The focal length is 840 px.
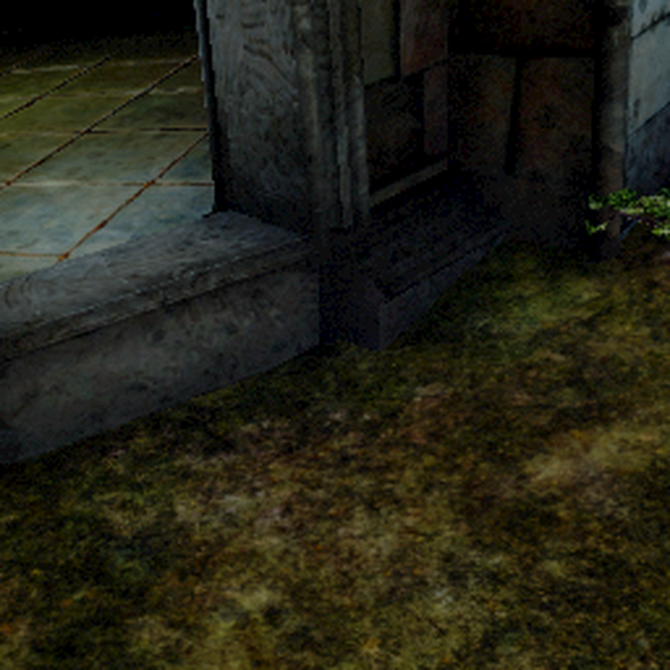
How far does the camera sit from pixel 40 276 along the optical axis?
3.70 meters

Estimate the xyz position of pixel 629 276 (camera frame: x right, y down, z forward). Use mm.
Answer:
(1160, -210, 3936)

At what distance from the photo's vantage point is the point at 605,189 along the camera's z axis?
392 cm

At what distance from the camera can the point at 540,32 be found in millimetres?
3915

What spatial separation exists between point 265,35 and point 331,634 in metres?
2.42

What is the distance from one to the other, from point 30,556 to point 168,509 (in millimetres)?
545

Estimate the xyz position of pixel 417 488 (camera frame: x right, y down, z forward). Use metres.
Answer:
(0.27, 0.55, 3.05)

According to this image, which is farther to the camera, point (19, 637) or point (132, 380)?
point (132, 380)

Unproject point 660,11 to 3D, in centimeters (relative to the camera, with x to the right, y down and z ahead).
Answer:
(125, -128, 407)

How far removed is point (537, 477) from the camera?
3031 millimetres

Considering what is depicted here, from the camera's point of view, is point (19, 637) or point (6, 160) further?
point (6, 160)

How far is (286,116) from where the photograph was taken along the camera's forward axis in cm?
371

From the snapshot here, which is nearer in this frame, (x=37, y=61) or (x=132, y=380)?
(x=132, y=380)

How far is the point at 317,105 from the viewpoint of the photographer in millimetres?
3590

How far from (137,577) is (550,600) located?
1.26 m

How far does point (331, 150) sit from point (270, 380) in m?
1.00

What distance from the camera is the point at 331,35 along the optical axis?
3521mm

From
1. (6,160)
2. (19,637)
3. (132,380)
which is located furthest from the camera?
(6,160)

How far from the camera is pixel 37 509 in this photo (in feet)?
9.92

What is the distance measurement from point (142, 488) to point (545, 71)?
2.41m

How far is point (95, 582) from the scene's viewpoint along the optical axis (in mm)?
2624

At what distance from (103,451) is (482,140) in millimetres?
2246

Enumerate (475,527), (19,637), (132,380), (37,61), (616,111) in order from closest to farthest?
(19,637) < (475,527) < (132,380) < (616,111) < (37,61)
